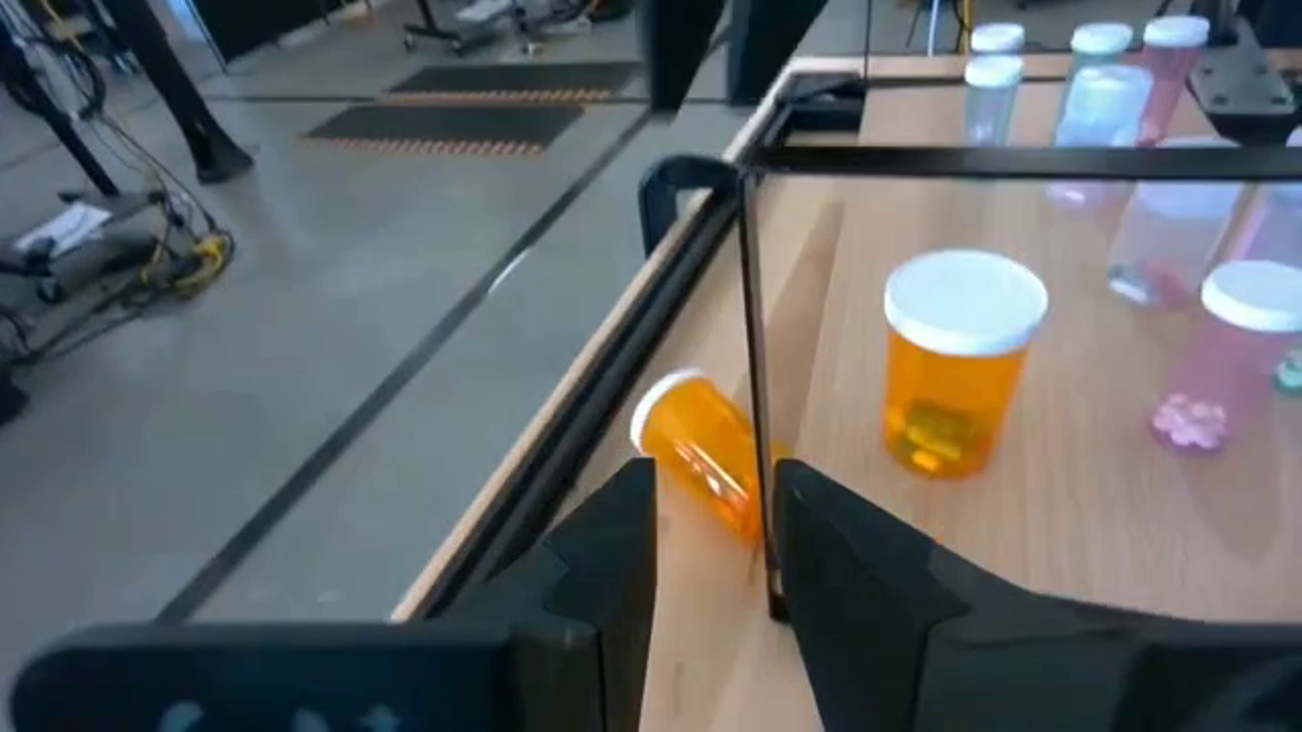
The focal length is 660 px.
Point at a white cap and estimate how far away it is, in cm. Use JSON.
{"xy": [965, 295], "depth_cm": 19.5}
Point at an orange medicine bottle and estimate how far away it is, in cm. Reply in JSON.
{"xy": [688, 428], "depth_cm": 25.8}
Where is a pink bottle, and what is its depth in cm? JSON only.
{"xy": [1250, 326], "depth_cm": 18.6}
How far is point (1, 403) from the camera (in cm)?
178.7
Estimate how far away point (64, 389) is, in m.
1.857
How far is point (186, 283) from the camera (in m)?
2.169
